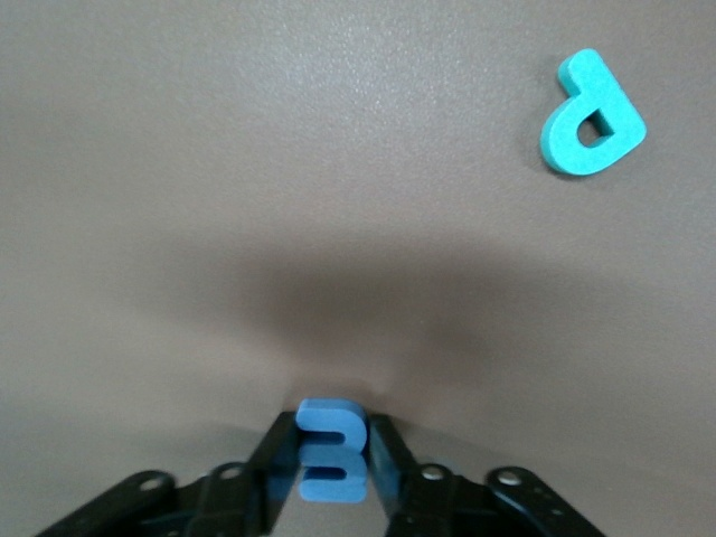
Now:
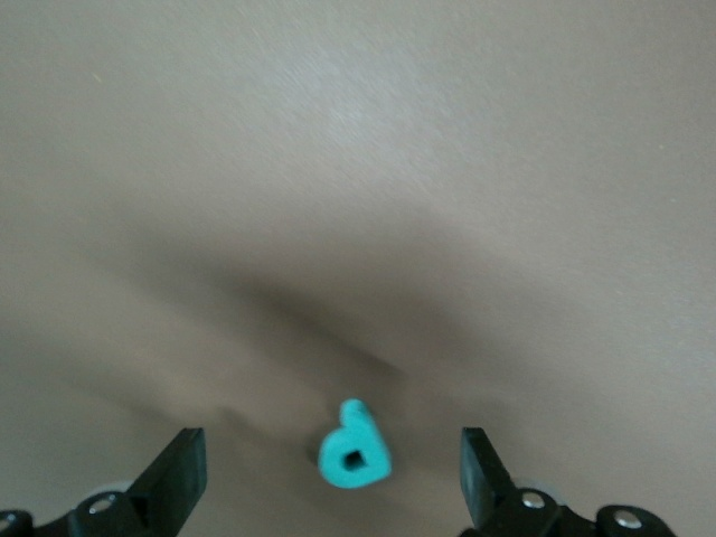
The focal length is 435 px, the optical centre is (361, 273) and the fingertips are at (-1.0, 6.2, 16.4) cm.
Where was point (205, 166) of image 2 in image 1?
out of view
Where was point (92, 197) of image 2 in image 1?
out of view
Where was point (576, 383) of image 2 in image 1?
out of view
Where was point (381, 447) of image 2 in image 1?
[628, 103]
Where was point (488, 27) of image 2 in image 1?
out of view
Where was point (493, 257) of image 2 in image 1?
out of view
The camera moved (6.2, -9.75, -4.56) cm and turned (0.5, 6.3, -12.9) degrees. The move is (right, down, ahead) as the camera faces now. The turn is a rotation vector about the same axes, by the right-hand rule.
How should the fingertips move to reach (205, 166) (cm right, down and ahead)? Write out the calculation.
Match in image 1: out of view, so can't triangulate
Depth by eye ≈ 15.5 cm
Right of the camera = (x - centre x) * depth / focal length = (205 - 361) * 15.5 / 435 = -5.6 cm
Down from the camera = (y - centre y) * depth / focal length = (166 - 273) * 15.5 / 435 = -3.8 cm
From the fingertips = (right, down, depth) - fingertips = (-5.6, -3.8, 15.5) - (-1.0, 6.2, 16.4) = (-4.6, -10.0, -0.9) cm
Between the fingers? no
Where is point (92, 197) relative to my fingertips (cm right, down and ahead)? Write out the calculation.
Match in image 1: out of view, so can't triangulate
Depth by eye ≈ 15.7 cm
Right of the camera = (x - centre x) * depth / focal length = (92 - 361) * 15.7 / 435 = -9.7 cm
Down from the camera = (y - centre y) * depth / focal length = (197 - 273) * 15.7 / 435 = -2.7 cm
From the fingertips = (right, down, depth) - fingertips = (-9.7, -2.7, 15.7) - (-1.0, 6.2, 16.4) = (-8.7, -8.9, -0.7) cm
Between the fingers? no
